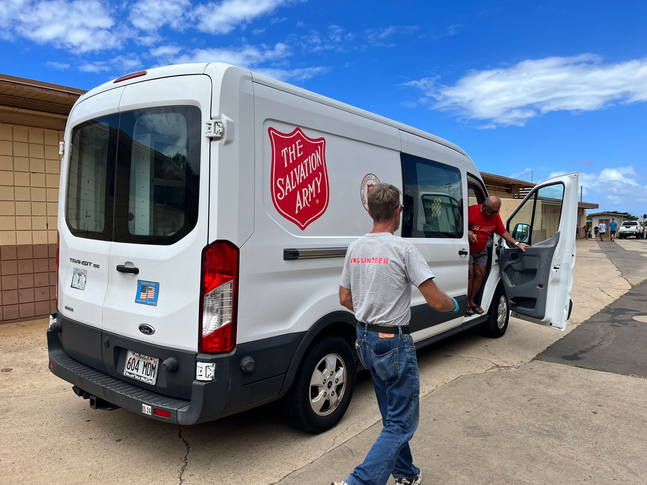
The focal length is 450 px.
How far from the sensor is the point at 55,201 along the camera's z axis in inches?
257

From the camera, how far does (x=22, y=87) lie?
5.38m

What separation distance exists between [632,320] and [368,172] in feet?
21.6

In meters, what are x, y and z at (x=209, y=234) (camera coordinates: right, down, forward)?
(-0.67, -0.05, 2.62)

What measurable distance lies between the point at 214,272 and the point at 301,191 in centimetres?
89

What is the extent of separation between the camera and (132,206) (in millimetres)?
3012

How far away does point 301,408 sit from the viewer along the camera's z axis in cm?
319

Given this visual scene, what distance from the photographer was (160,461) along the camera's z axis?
3041mm

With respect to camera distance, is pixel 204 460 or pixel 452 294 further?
pixel 452 294

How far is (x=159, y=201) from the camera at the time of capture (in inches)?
113

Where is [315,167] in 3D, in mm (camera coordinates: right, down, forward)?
(-58, -543, 3277)

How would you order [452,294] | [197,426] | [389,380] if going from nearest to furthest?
[389,380] → [197,426] → [452,294]

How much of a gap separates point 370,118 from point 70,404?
12.0ft

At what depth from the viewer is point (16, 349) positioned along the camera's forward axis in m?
5.36

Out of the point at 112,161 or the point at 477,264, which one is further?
the point at 477,264

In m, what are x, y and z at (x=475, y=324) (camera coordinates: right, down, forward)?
(1.94, 1.05, 5.77)

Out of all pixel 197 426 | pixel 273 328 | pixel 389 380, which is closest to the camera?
pixel 389 380

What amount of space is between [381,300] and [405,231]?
1935 mm

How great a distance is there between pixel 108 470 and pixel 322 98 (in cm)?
297

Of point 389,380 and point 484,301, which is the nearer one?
point 389,380

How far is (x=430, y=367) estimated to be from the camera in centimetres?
509

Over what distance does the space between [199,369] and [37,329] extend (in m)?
4.70

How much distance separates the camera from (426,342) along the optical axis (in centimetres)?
466
